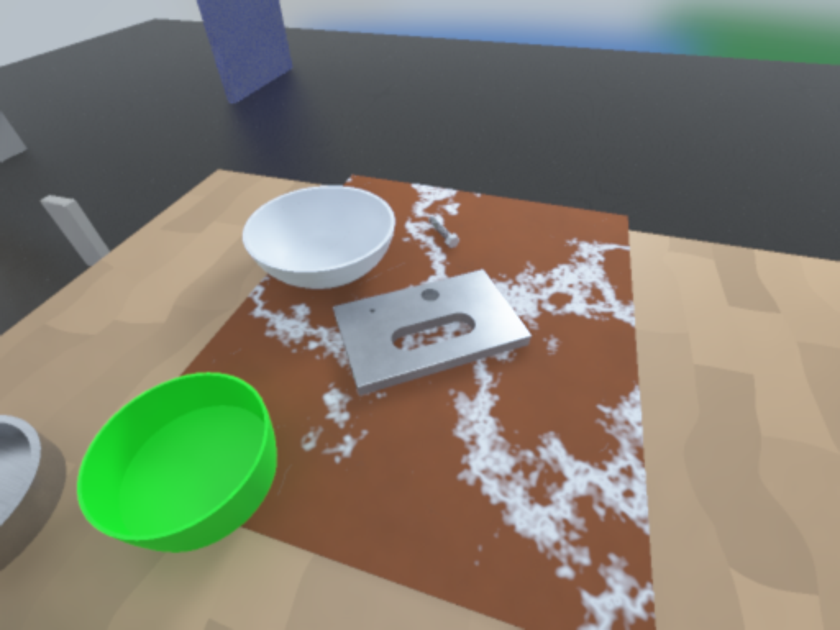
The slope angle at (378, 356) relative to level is 0 deg.
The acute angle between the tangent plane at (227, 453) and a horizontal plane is 0 deg.
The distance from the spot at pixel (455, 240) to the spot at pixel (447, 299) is 4 inches.
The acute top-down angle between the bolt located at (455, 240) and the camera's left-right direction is 63 deg.
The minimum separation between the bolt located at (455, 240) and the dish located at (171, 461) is 9 inches.
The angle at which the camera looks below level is 46 deg.
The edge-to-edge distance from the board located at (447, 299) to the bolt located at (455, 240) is 2 inches.
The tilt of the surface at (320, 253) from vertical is 89 deg.
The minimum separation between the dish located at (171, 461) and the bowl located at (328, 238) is 4 inches.
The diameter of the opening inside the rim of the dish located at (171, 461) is 4 inches.
